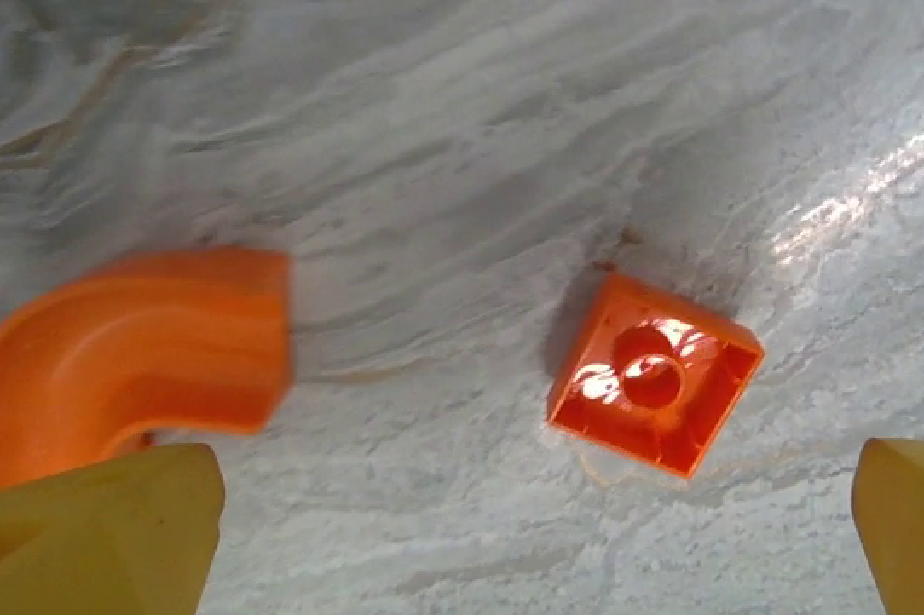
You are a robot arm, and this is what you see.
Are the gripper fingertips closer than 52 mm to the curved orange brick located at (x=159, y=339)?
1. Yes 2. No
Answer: 2.
